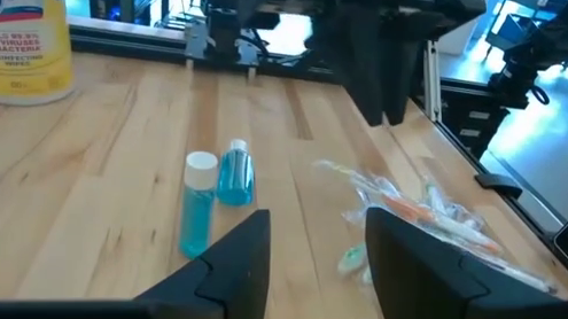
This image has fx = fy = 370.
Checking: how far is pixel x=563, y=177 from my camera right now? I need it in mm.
About 2427 mm.
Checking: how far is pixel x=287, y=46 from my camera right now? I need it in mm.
About 735 mm.
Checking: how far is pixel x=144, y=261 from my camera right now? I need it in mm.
About 295 mm.
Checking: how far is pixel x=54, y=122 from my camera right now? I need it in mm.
About 428 mm.
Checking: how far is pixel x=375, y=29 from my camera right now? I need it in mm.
About 239 mm.
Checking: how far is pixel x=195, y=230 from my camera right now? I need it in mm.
About 293 mm.
